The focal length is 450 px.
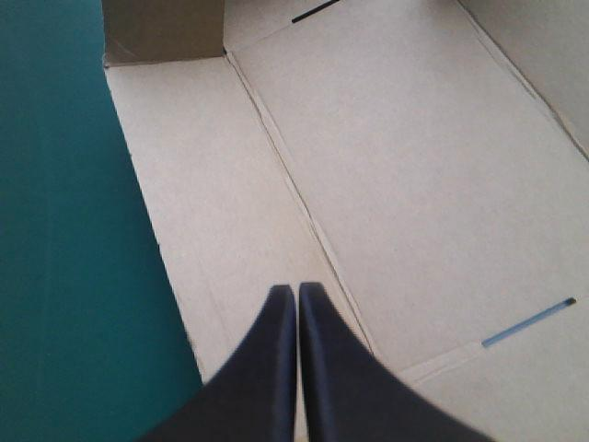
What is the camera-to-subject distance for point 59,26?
0.432 metres

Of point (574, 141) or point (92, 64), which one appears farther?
point (92, 64)

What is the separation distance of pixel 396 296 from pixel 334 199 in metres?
0.072

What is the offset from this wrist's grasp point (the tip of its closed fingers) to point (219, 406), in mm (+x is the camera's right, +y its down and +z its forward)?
(-12, -1, -53)

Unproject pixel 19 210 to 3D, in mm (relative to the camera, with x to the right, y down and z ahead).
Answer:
(-208, 9, 354)

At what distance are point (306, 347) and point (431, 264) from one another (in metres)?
0.209

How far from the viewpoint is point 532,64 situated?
326mm

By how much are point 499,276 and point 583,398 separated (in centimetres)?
7.4

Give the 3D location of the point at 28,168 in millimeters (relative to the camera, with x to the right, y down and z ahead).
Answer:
(-210, -24, 369)

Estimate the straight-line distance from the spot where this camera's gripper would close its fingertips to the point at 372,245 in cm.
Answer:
17.5

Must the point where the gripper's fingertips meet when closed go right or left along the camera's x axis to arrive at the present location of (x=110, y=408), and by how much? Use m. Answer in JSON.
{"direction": "left", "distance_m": 0.112}

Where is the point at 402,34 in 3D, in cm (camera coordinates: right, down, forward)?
(8.6, -12.7, 35.4)

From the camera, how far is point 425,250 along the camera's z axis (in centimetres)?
28.7

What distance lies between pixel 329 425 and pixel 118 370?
0.270 metres

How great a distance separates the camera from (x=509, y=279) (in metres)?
0.276

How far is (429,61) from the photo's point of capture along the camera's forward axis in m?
0.343

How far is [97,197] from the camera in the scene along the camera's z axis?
0.348m

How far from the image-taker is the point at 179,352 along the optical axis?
0.953 feet

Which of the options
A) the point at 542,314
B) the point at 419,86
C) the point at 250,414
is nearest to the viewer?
the point at 250,414

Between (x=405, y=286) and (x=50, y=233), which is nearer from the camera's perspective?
(x=405, y=286)

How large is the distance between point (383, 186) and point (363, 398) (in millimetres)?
244

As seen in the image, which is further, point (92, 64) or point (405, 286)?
point (92, 64)

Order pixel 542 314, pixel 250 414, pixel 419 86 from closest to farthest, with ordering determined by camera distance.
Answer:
pixel 250 414 → pixel 542 314 → pixel 419 86

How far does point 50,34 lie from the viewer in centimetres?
42.9

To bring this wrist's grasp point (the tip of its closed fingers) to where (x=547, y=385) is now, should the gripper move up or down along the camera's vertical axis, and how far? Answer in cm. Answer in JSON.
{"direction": "down", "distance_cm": 7.0}

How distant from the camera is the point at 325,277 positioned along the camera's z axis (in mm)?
277

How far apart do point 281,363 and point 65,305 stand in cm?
28.5
